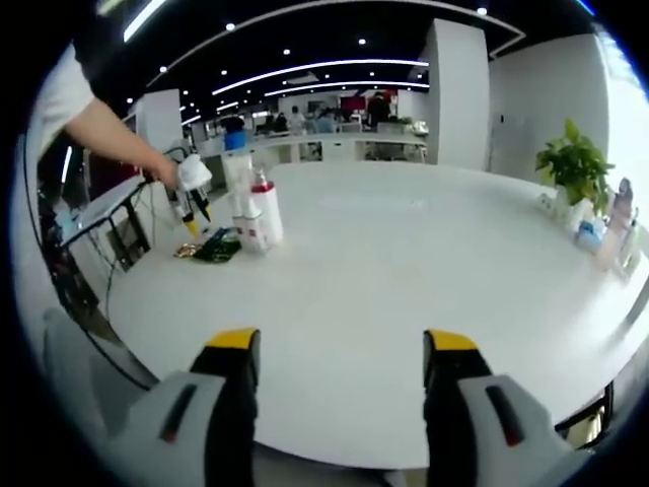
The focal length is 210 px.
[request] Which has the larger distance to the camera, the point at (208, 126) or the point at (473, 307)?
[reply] Of the point at (208, 126) and the point at (473, 307), the one with the larger depth is the point at (208, 126).
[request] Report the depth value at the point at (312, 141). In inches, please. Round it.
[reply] From the lens, the point at (312, 141) is about 97 inches away.
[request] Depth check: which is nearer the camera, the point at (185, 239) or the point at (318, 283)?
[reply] Between the point at (185, 239) and the point at (318, 283), the one closer to the camera is the point at (318, 283).
